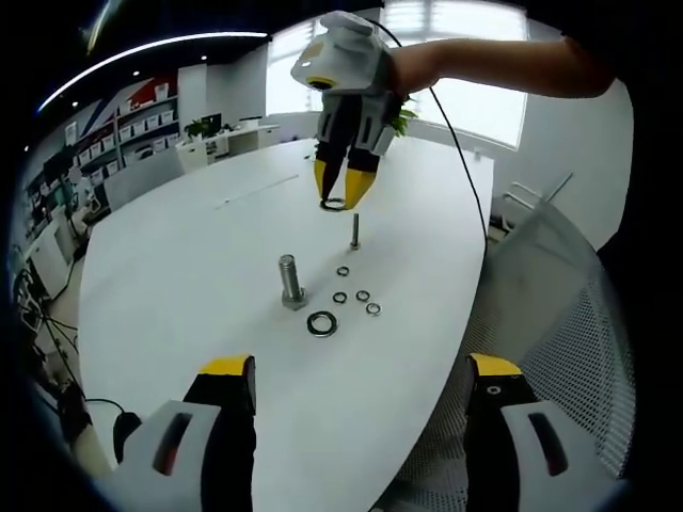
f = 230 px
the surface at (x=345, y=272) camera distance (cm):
32.8
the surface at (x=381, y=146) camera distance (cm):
19.6
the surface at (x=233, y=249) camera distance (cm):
36.0
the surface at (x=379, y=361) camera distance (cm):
22.1
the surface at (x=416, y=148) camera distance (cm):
125.8
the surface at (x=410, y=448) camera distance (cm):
14.7
